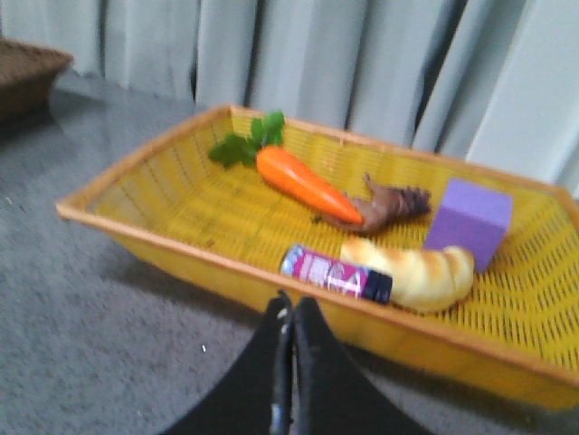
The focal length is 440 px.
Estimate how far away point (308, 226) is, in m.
0.444
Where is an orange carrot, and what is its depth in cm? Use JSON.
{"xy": [280, 168], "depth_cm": 47.1}
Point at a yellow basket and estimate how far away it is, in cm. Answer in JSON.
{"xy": [208, 222], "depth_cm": 41.6}
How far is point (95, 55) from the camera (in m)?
0.705
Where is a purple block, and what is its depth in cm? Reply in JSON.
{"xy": [473, 215], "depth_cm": 39.2}
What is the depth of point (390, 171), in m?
0.506
